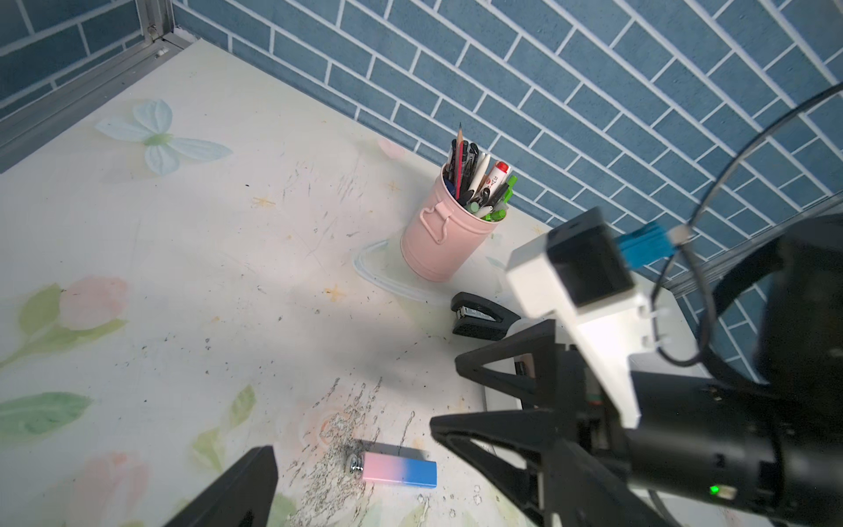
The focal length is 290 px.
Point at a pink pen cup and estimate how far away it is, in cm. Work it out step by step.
Position in the image: (443, 235)
Endpoints: (417, 212), (468, 257)
Span in the image = √((468 − 417)² + (257 − 212)²) = 68 px
Real span ≈ 8.4 cm
Depth = focal length × real span ÷ span in the image = 290 × 8.4 ÷ 68 = 35.8 cm
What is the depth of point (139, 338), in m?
0.23
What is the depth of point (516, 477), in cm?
15.9
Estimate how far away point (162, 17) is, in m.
0.45
